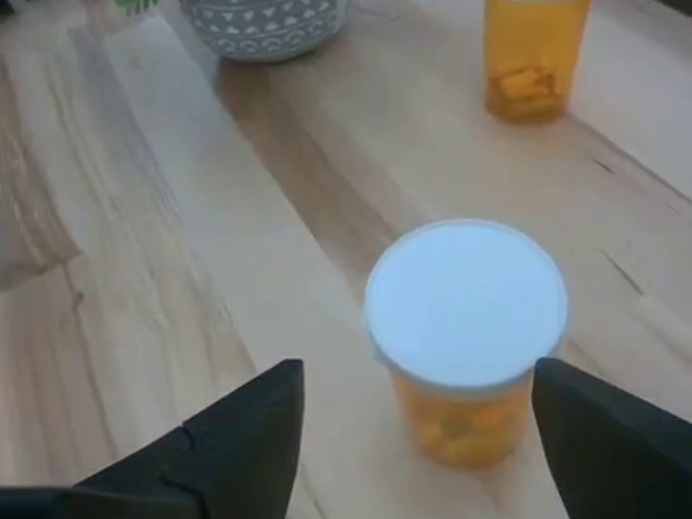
### Compared with 80mm, is the white cap at (464, 305) wider?
no

### When the white cap at (464, 305) is moved over to the orange pill bottle at (537, 9), does it end up farther from the camera or closer to it?
farther

### To reach the white cap at (464, 305), which vertical direction in the picture must the orange pill bottle at (537, 9) travel?
down

